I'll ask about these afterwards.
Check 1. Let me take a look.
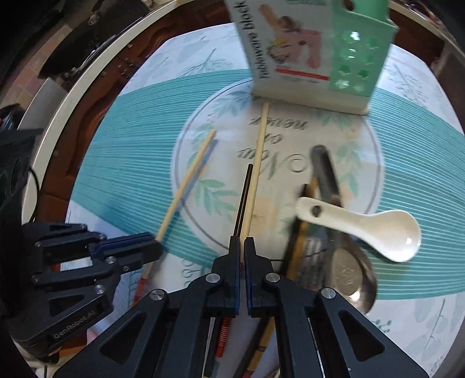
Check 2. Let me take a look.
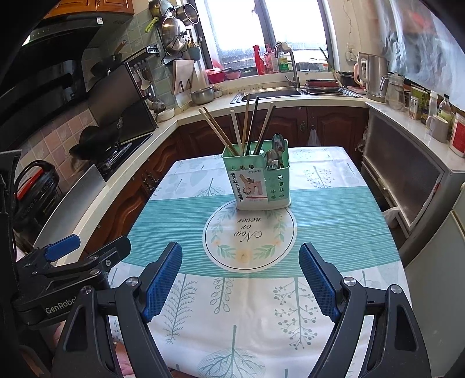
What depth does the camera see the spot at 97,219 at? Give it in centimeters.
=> The camera is 40.8 cm from the spot at 97,219.
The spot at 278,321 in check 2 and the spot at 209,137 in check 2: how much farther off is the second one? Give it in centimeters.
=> It's 78.5 cm deeper.
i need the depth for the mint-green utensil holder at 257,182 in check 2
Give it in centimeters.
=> It's about 38.3 cm away.
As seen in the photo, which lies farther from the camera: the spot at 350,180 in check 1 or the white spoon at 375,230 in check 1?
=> The spot at 350,180 in check 1 is farther.
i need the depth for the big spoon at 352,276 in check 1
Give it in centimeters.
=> It's roughly 9.9 cm from the lens.
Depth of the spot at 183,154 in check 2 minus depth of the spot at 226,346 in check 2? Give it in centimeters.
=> My estimate is 76.1 cm.
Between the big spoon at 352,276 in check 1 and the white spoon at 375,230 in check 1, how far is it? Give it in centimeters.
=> It's about 3.7 cm.
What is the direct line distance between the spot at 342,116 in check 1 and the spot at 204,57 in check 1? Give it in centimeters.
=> Best guess: 22.9 cm.
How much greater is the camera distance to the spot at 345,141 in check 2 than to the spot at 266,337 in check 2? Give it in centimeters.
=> Something like 71.3 cm.
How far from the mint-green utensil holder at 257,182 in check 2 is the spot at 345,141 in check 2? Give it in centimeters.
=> Roughly 89.2 cm.
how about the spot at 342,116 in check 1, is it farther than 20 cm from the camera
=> no
